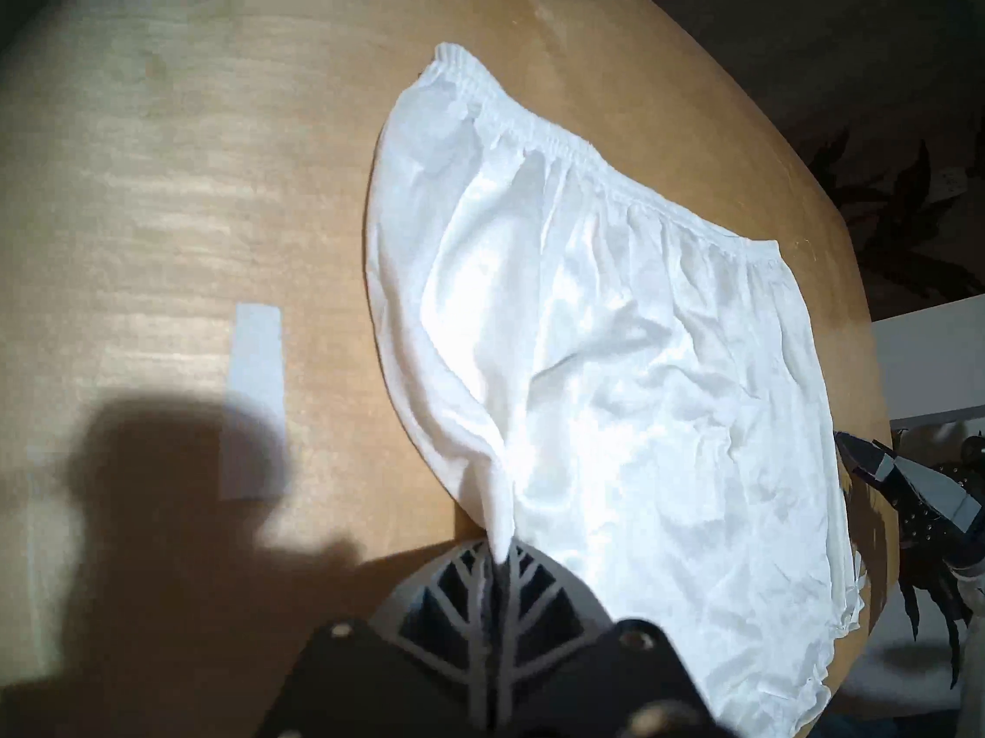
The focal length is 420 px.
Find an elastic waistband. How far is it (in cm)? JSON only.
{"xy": [455, 64], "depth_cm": 13.5}
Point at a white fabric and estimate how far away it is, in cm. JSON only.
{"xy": [602, 372], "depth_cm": 15.4}
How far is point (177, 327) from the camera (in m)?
0.084
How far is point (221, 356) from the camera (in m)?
0.089
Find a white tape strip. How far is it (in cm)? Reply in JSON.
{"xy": [253, 429], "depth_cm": 9.1}
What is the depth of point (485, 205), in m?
0.134
